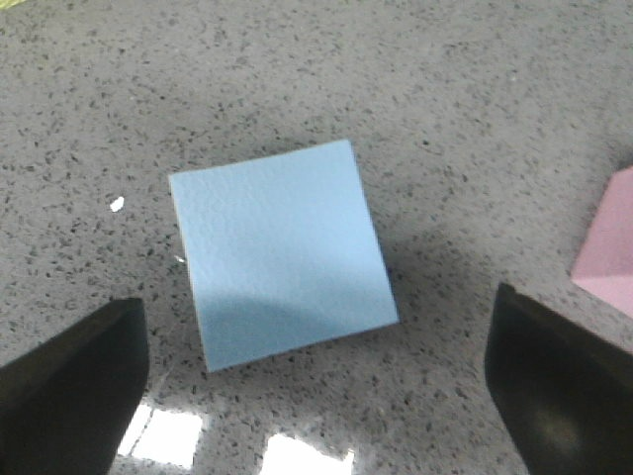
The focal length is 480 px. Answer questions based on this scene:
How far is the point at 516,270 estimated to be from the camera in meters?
0.22

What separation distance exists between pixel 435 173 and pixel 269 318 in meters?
0.12

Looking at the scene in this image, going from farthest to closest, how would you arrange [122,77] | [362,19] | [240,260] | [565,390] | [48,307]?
[362,19] → [122,77] → [48,307] → [240,260] → [565,390]

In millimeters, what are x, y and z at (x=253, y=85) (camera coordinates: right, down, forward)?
(-29, -59, 222)

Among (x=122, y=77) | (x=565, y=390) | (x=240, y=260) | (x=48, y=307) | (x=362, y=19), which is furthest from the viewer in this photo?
(x=362, y=19)

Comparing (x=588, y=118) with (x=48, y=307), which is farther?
(x=588, y=118)

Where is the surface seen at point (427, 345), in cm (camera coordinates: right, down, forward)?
(4.8, 5.7, 21.2)

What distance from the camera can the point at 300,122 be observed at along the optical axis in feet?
0.73

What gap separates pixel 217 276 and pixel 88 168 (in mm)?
97

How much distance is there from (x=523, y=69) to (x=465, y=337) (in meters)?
0.14

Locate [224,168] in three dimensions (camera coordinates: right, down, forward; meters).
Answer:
(-0.029, -0.015, 0.151)

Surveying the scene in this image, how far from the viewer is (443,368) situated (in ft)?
0.69

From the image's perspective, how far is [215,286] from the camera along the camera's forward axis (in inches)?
5.67

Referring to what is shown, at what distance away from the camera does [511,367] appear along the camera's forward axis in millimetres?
91

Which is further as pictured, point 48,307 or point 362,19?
point 362,19

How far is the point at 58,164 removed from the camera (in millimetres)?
203

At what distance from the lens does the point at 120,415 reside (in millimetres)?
87

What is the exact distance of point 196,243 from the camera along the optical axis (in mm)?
145

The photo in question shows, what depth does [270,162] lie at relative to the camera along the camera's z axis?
154mm

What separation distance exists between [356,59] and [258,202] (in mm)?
113

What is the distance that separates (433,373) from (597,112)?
0.507 ft
